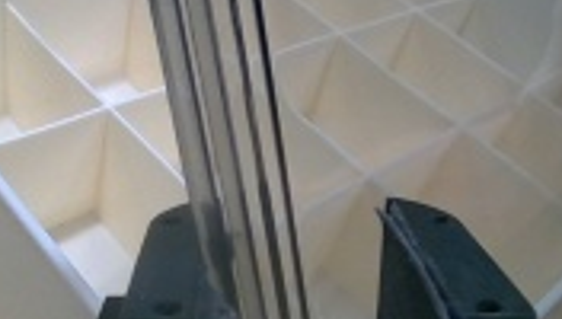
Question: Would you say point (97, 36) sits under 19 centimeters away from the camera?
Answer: No

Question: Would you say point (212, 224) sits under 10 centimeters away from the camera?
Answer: Yes

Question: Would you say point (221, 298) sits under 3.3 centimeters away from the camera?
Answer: No

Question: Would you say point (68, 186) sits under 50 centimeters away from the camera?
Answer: Yes

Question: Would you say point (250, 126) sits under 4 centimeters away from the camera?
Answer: No

